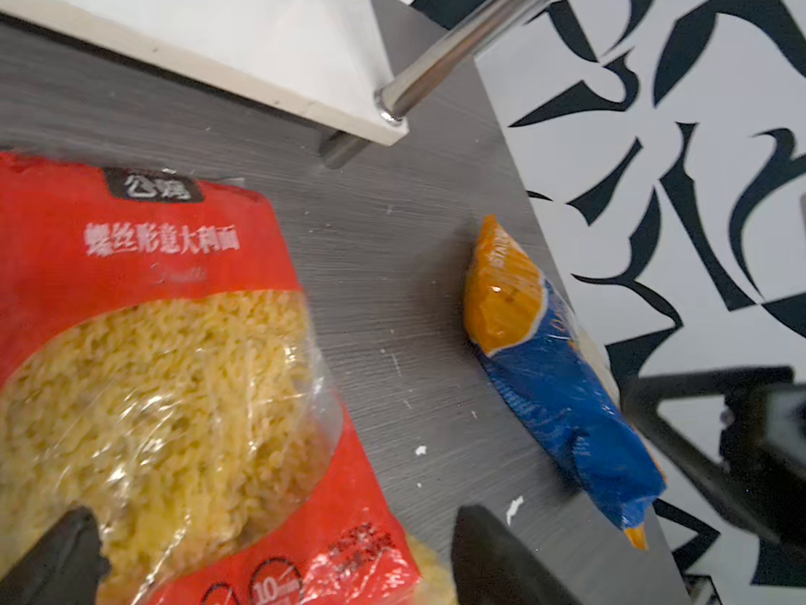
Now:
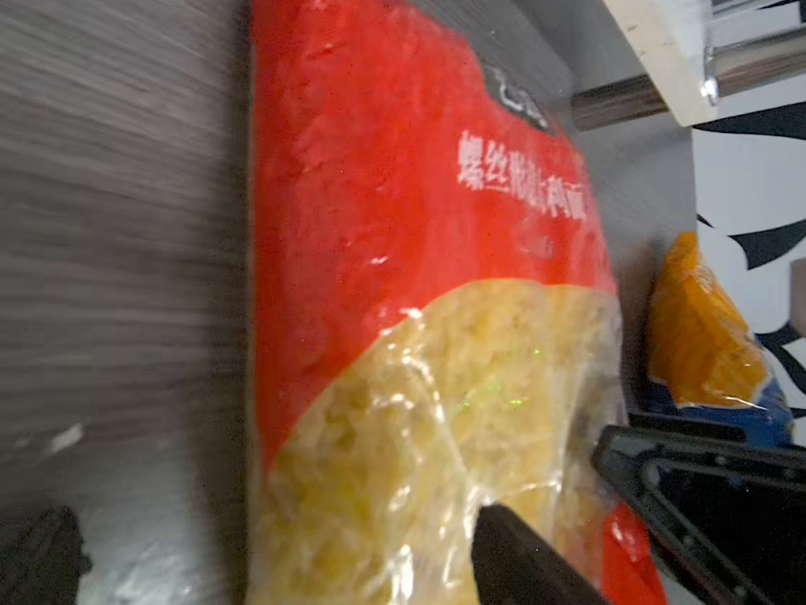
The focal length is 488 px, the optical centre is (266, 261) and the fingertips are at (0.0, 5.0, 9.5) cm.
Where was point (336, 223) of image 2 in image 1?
out of view
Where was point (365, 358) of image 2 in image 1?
[13, 381]
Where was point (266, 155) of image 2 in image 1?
out of view
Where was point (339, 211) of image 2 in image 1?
out of view
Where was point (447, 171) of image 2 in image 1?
[72, 252]
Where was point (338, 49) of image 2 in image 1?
out of view
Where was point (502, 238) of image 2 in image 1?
[132, 280]
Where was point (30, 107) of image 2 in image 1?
out of view
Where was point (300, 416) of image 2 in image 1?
out of view
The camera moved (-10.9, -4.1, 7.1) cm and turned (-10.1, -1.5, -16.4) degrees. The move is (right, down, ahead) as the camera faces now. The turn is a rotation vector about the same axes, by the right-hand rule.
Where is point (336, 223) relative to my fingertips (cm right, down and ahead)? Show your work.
In image 1: out of view, so can't triangulate
Estimated depth ≈ 10.4 cm
Right of the camera = (x − centre x) × depth / focal length = (336 − 266) × 10.4 / 488 = 1.5 cm
Down from the camera = (y − centre y) × depth / focal length = (223 − 261) × 10.4 / 488 = -0.8 cm
From the fingertips = (right, down, depth) − fingertips = (1.5, -0.8, 10.4) − (0.0, 5.0, 9.5) = (1.5, -5.8, 0.9) cm
Would closing now pinch that exact spot? no
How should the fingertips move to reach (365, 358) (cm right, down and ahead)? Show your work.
In image 1: (13, 381)
Lens distortion: small
Without the rotation = (13, 381) rotated by (10.1, 1.5, 16.4) degrees = (22, 221)
Shift in x = 22 − 365 = -343 px
Pixels from centre = 22 − 266 = -244 px
Depth = (focal length × move right − pixels from centre × move ahead) / shift = (488 × (-10.9) − (-244) × 7.1) / (-343) = (-5319.2 − (-1732.4)) / (-343) = -3586.8 / (-343) = 10.5 cm
Right of the camera = (x − centre x) × depth / focal length = (365 − 266) × 10.5 / 488 = 2.1 cm
Down from the camera = (y − centre y) × depth / focal length = (358 − 261) × 10.5 / 488 = 2.1 cm
From the fingertips = (right, down, depth) − fingertips = (2.1, 2.1, 10.5) − (0.0, 5.0, 9.5) = (2.1, -2.9, 1.0) cm
Would closing now pinch that exact spot? no
